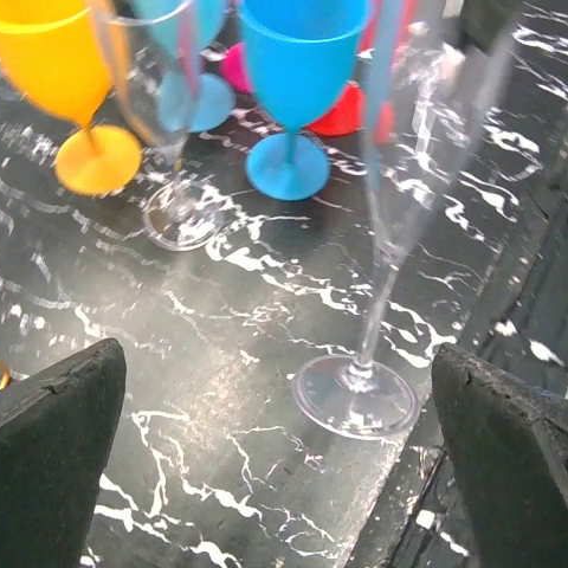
left or right to line up w/ the yellow goblet? Reply in plain English.
Answer:
For the yellow goblet, it's left.
Still short of the yellow goblet after the jaws advance 100 millimeters straight ahead?
Answer:
Yes.
